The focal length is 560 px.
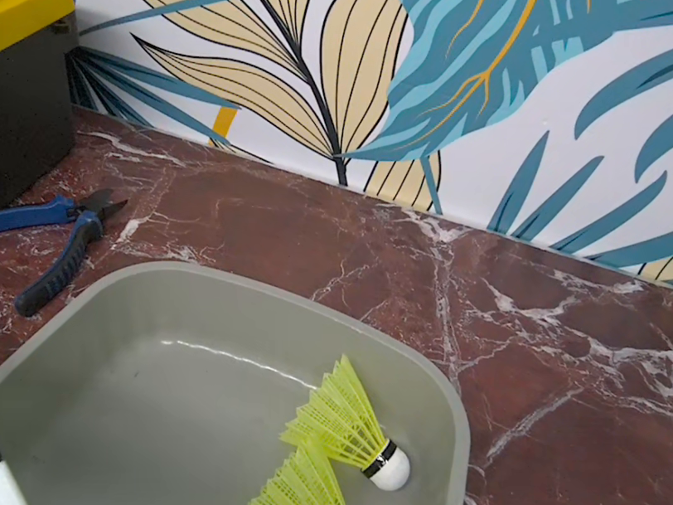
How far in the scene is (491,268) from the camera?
541mm

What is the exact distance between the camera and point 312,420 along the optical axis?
1.084 feet

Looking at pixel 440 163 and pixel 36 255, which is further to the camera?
pixel 440 163

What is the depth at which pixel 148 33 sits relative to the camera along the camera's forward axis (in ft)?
2.04

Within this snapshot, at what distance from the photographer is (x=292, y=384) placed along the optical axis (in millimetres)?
394

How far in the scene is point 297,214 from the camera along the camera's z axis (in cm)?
56.3

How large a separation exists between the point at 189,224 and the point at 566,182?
1.227 feet

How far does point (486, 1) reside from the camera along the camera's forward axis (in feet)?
1.70

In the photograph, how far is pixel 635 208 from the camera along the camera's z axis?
0.57 m

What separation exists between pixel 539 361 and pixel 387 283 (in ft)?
0.46

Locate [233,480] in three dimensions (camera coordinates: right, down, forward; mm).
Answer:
(-65, 133, 335)

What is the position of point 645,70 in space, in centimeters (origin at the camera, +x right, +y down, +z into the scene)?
(26.5, -14.4, 51.3)

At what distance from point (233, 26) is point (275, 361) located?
1.161 ft

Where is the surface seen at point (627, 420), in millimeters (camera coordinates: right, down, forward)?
(220, 120, 427)

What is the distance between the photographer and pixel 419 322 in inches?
18.57

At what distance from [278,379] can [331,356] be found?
0.05 meters

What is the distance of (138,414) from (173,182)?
0.27 m

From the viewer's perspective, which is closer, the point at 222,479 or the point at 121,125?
the point at 222,479

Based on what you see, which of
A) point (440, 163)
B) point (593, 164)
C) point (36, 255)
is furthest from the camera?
point (440, 163)

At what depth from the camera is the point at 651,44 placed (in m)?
0.50

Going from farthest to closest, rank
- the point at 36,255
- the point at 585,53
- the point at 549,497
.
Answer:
1. the point at 585,53
2. the point at 36,255
3. the point at 549,497

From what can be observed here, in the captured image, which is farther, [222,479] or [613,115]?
[613,115]

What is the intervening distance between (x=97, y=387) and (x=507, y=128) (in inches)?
17.06
